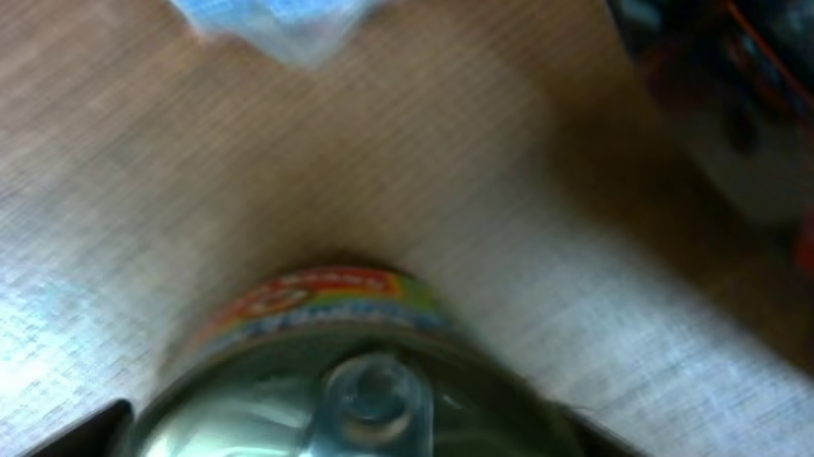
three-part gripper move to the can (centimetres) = left by 0, up by 2, back by 2
